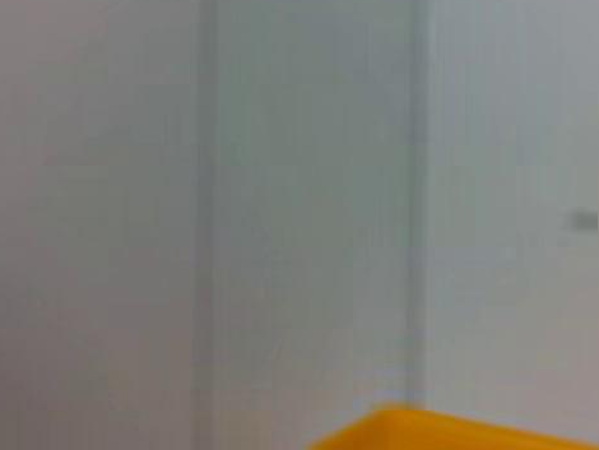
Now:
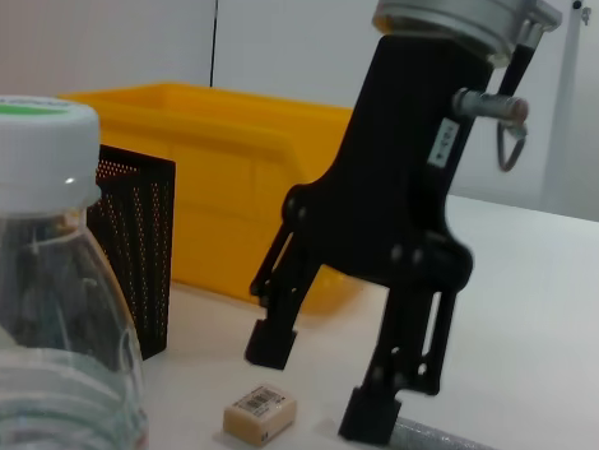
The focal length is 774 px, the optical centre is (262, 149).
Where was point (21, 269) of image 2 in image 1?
out of view
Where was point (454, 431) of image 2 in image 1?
out of view
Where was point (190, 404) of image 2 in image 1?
out of view
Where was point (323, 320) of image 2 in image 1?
out of view
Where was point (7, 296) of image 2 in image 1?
out of view
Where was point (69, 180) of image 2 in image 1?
out of view
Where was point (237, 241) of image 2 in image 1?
out of view
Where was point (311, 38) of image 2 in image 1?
[523, 311]
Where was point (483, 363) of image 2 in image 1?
out of view
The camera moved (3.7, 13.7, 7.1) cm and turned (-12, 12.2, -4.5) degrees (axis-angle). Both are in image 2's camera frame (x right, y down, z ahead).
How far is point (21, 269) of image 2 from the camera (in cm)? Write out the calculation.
Same point in image 1: out of view, so can't triangulate
Depth ≈ 15.4 cm
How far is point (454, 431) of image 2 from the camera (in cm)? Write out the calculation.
Same point in image 1: out of view, so can't triangulate
Depth ≈ 38.7 cm
